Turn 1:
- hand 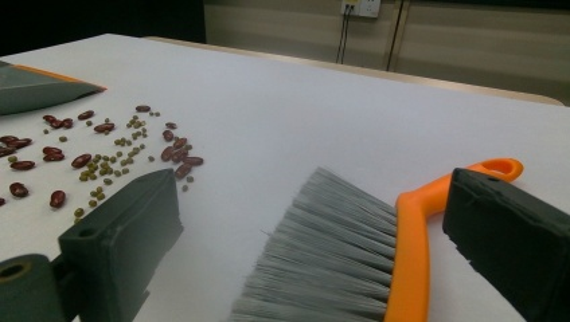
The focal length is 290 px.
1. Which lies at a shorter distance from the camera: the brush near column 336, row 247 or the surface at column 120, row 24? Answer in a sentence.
Between the brush near column 336, row 247 and the surface at column 120, row 24, the one closer to the camera is the brush near column 336, row 247.
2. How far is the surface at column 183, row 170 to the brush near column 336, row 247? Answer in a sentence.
The brush near column 336, row 247 lies at a distance from the surface at column 183, row 170 of about 12.6 centimeters.
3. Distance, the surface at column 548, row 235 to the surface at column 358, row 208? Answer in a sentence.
Taking depth into account, the surface at column 548, row 235 and the surface at column 358, row 208 are 13.0 centimeters apart.
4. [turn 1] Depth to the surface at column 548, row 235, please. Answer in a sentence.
The depth at the surface at column 548, row 235 is 5.7 centimeters.
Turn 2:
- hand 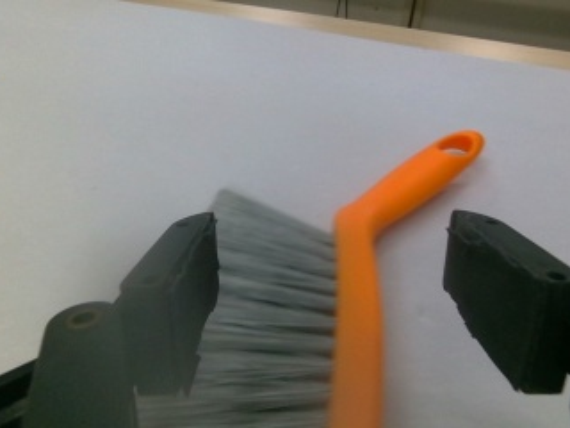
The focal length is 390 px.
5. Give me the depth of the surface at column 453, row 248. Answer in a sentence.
In camera coordinates, the surface at column 453, row 248 has a depth of 9.2 centimeters.
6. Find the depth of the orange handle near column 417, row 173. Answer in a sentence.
Seen from the camera, the orange handle near column 417, row 173 lies at a depth of 18.9 centimeters.
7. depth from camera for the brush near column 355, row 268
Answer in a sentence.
The depth of the brush near column 355, row 268 is 15.6 centimeters.
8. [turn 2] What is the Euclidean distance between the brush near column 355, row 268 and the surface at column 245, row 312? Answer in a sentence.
Between the brush near column 355, row 268 and the surface at column 245, row 312, the distance is 4.7 centimeters.
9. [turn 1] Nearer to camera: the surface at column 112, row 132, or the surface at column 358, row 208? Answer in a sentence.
Of the surface at column 112, row 132 and the surface at column 358, row 208, the lower depth value goes to the surface at column 358, row 208.
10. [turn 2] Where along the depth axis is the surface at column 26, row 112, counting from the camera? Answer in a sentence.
Measured from the camera, the surface at column 26, row 112 is 26.4 centimeters away.
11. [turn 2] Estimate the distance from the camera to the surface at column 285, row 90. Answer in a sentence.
From the lens, the surface at column 285, row 90 is about 28.1 centimeters away.
